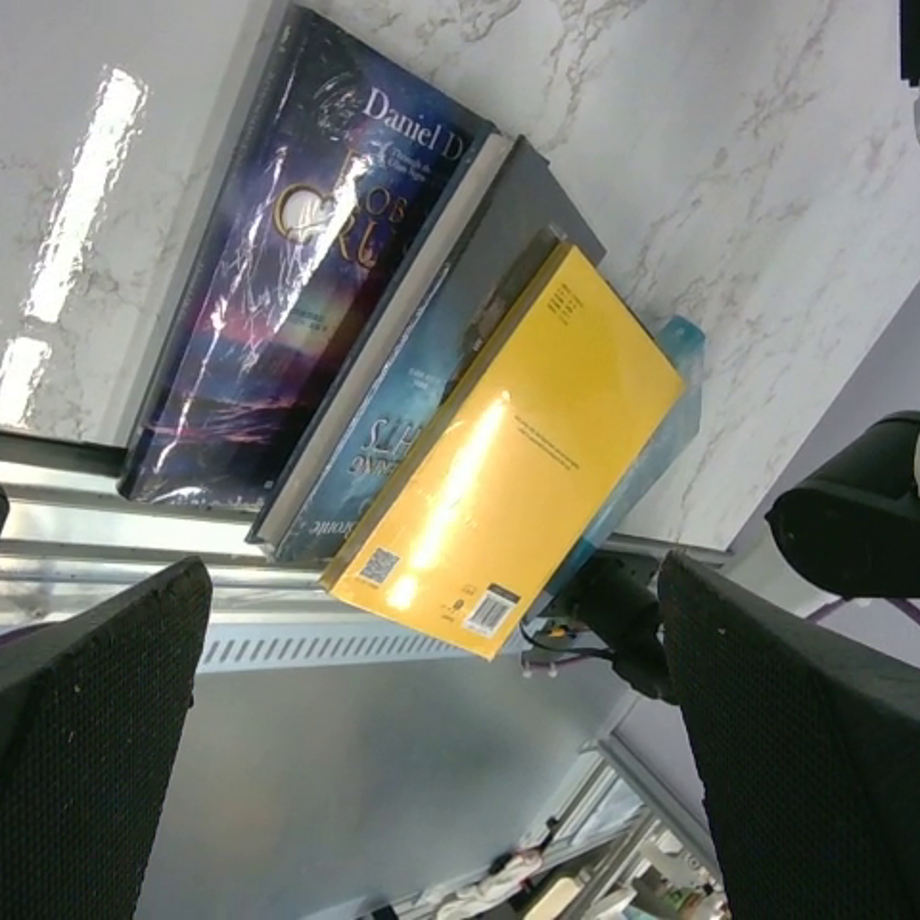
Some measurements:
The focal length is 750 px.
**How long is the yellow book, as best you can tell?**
21.4 centimeters.

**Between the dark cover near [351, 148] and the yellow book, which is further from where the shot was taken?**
The yellow book.

